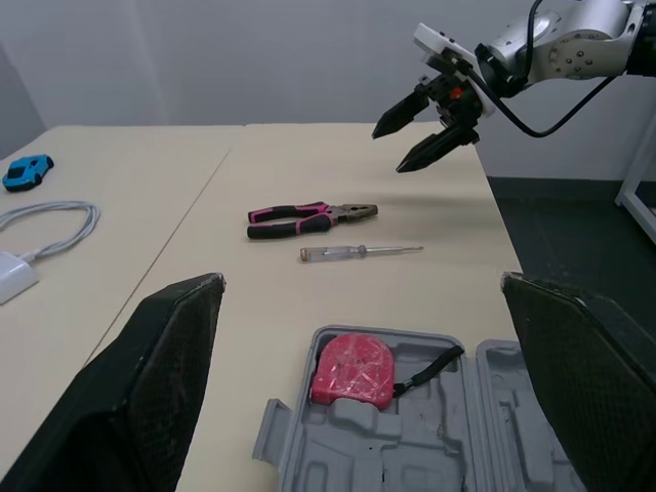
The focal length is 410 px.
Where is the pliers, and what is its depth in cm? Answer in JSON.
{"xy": [320, 215], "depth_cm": 46.9}
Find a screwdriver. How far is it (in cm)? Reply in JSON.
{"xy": [329, 253], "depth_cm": 42.8}
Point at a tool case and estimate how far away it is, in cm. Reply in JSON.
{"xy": [469, 431], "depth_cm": 26.0}
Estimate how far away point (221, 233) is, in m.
0.481
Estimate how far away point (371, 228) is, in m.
0.472
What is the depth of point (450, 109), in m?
0.403
